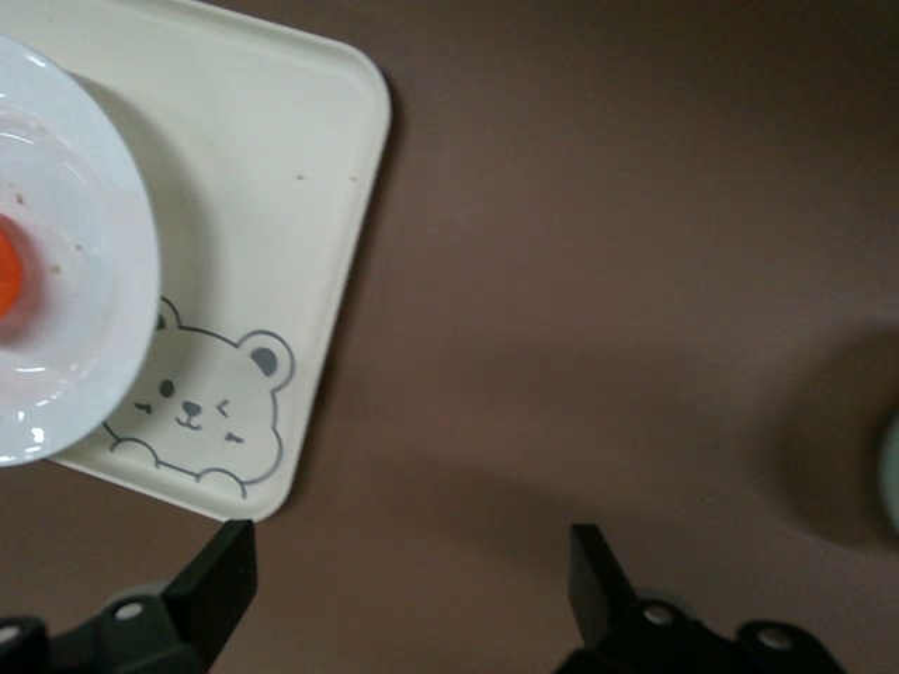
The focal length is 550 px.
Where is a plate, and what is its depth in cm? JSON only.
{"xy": [76, 267], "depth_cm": 30.5}
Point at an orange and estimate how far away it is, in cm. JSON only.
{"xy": [7, 296], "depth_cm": 30.5}
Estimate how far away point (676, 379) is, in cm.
28.0
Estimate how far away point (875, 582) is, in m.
0.282
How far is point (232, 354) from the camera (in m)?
0.303
